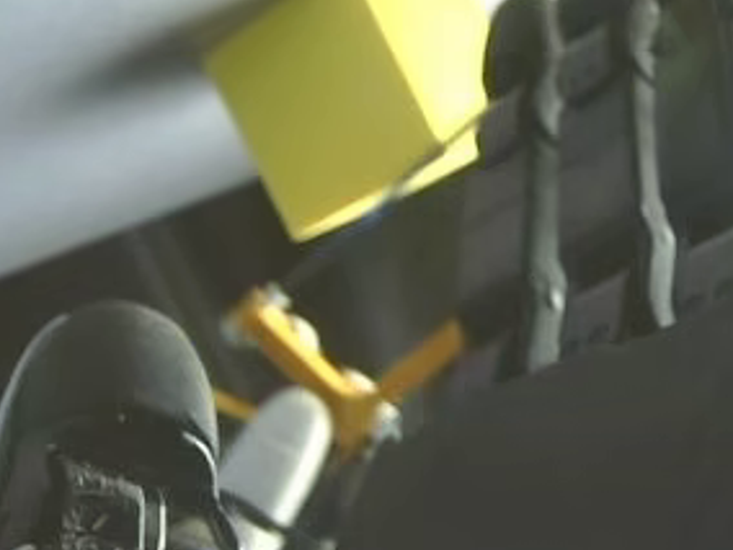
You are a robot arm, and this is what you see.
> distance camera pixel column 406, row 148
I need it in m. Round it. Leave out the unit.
0.41
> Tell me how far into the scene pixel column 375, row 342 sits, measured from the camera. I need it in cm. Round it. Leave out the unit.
103
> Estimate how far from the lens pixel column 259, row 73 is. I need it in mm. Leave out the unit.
444
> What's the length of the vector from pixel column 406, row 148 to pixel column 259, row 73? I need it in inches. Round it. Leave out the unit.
3
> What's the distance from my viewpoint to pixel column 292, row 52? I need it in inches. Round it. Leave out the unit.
17
